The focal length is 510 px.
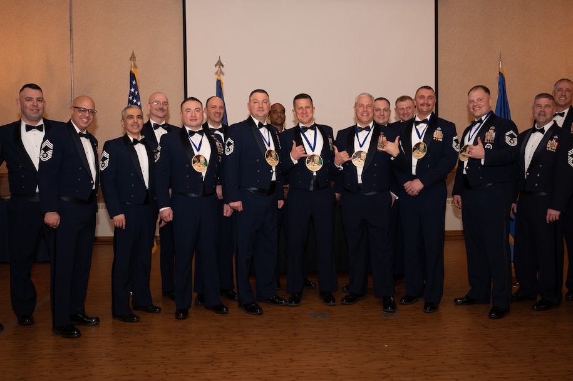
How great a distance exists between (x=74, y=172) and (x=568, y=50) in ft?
25.9

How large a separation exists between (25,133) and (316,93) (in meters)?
4.96

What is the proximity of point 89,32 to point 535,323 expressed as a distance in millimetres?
7239

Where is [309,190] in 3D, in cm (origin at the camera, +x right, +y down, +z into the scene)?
(20, 0, 444)

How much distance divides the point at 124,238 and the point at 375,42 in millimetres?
5535

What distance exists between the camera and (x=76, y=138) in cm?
383

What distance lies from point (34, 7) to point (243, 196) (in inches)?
228

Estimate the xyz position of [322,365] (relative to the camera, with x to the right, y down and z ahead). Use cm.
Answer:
(23, 112, 329)

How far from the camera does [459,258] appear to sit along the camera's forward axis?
6594 mm

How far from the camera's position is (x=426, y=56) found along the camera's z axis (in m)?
8.14

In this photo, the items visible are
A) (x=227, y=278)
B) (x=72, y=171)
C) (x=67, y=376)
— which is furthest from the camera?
(x=227, y=278)

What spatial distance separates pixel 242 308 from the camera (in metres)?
4.39

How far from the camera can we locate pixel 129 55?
797 centimetres

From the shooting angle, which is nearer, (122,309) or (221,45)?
(122,309)

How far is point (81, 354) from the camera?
138 inches

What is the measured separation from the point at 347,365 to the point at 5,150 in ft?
9.98

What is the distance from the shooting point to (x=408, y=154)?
4402mm

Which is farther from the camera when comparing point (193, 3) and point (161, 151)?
point (193, 3)

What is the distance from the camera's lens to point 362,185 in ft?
14.1

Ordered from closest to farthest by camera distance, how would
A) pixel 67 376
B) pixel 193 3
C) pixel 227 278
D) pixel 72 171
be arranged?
pixel 67 376, pixel 72 171, pixel 227 278, pixel 193 3

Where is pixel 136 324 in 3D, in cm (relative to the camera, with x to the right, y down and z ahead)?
(-119, 107, 410)

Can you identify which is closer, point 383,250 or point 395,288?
point 383,250

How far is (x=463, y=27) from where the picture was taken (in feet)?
26.9
